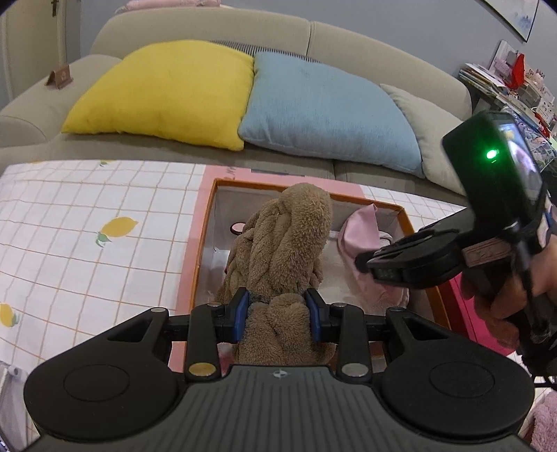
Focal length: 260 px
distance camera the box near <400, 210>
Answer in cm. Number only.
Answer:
28.1
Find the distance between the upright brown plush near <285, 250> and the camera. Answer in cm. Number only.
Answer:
13.6
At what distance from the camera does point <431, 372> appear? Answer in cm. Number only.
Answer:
5.2
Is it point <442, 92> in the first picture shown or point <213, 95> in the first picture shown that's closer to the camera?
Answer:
point <213, 95> in the first picture shown
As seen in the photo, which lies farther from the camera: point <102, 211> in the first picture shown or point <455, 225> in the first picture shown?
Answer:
point <102, 211> in the first picture shown
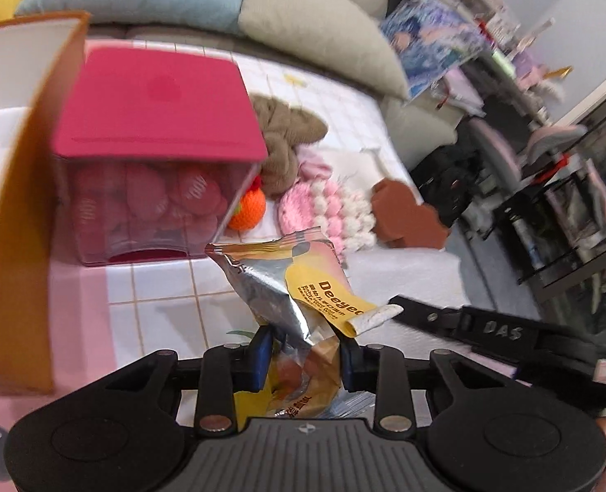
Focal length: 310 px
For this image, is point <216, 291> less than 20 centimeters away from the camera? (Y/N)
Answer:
N.
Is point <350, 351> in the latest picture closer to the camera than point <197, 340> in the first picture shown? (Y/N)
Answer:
N.
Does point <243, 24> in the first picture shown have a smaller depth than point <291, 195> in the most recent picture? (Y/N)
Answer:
N.
